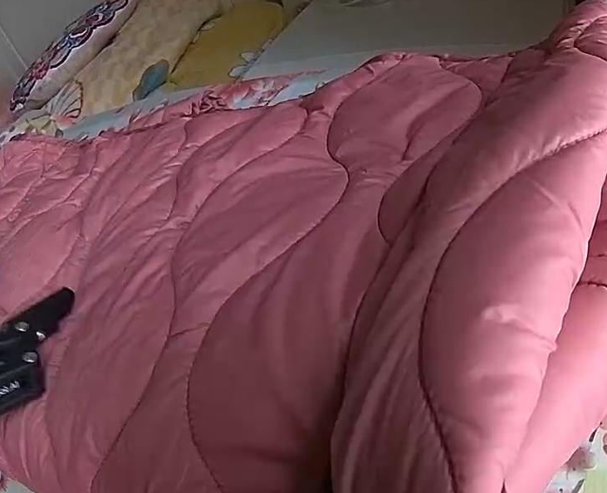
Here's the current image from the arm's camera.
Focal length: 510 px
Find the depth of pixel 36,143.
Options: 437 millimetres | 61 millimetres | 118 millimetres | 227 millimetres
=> 437 millimetres
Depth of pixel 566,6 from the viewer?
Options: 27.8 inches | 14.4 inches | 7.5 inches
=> 27.8 inches
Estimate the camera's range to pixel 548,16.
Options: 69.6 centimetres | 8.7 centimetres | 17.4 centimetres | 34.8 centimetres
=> 69.6 centimetres
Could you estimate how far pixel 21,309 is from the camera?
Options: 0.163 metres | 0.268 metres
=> 0.268 metres
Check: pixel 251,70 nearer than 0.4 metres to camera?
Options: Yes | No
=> No
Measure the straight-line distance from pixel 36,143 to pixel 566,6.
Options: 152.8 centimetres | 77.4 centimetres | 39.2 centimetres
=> 77.4 centimetres
